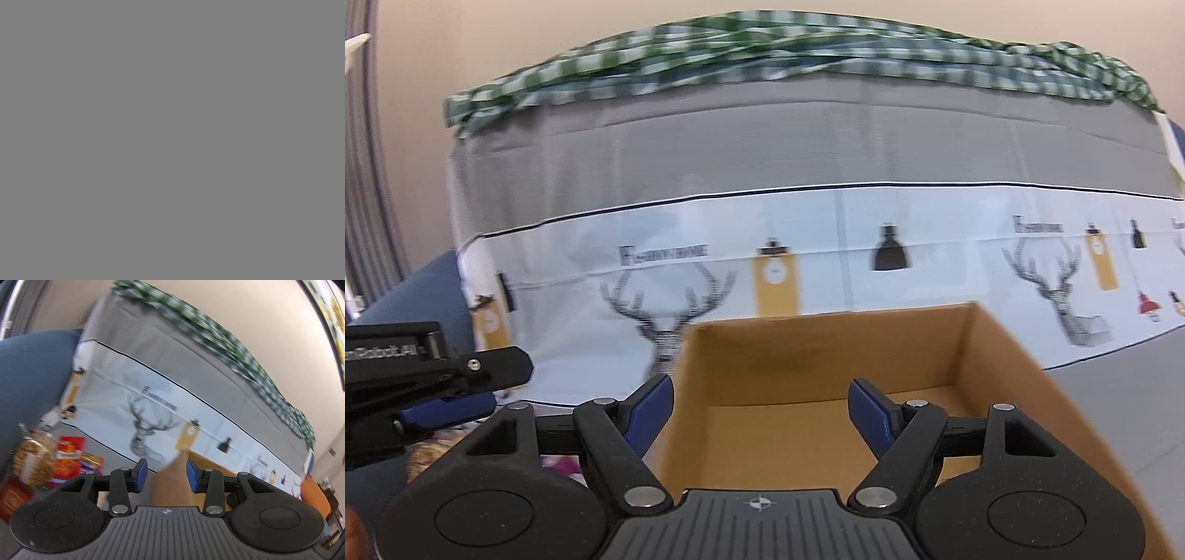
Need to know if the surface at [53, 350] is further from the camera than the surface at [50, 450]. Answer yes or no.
yes

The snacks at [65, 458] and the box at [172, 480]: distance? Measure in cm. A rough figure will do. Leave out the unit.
23

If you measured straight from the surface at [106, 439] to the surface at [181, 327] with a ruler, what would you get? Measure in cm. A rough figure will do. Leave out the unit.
41

